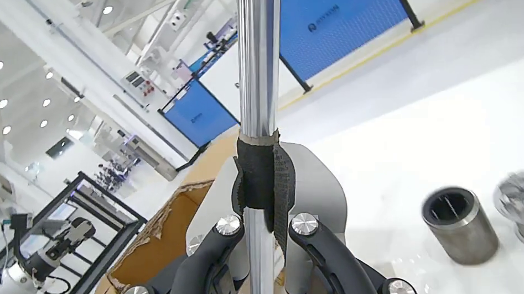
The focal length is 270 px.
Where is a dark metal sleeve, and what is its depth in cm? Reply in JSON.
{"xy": [460, 226], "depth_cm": 22.9}
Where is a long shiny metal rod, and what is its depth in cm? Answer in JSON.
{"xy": [258, 7], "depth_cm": 9.0}
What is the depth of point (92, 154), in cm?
542.9
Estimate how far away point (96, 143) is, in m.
5.30
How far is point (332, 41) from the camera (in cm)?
312.7
